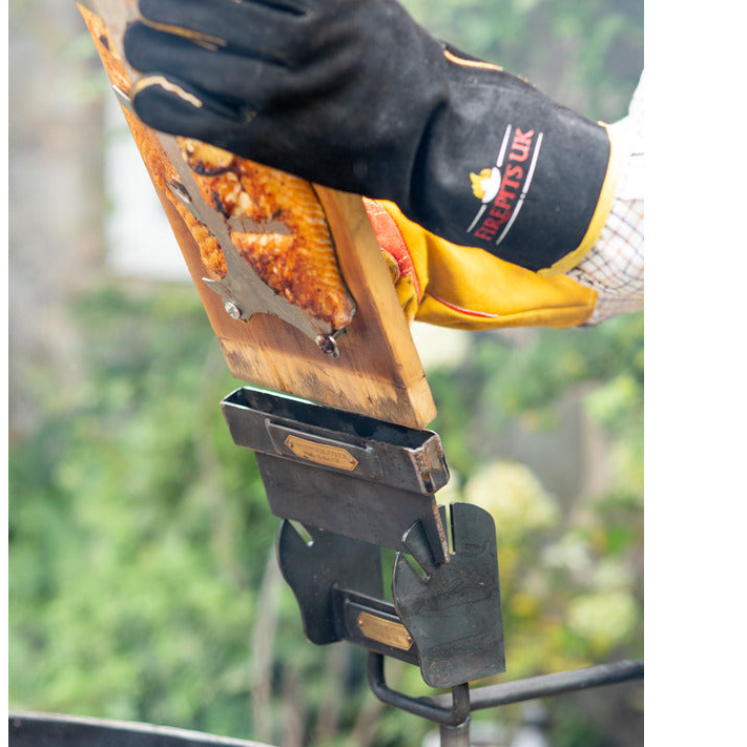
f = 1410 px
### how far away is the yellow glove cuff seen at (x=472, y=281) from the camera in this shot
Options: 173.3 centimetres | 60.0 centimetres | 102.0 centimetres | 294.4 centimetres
102.0 centimetres

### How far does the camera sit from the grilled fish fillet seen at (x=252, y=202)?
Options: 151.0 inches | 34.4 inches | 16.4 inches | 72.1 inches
34.4 inches

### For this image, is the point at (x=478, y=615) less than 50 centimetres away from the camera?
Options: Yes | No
No

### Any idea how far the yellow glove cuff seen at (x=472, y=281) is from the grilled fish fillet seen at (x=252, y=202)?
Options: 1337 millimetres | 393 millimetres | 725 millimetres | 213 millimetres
213 millimetres

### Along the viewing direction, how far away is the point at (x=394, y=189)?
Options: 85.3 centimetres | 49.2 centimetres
85.3 centimetres

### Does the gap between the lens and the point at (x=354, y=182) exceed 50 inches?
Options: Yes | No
No

